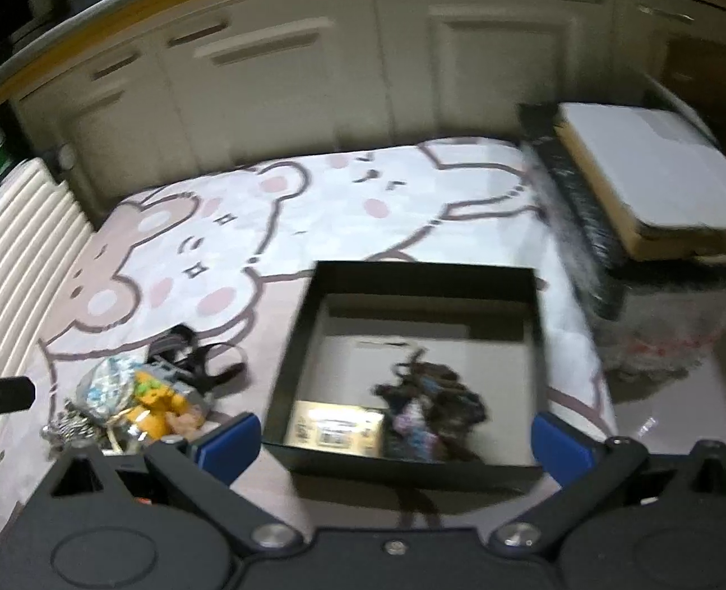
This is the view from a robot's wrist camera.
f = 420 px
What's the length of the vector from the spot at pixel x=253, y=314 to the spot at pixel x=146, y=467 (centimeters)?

36.9

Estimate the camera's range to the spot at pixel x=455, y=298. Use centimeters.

38.0

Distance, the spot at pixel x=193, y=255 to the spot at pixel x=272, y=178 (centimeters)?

17.8

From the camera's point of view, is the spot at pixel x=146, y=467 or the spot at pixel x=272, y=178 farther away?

spot at pixel x=272, y=178

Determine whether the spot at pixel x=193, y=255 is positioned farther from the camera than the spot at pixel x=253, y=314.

Yes.

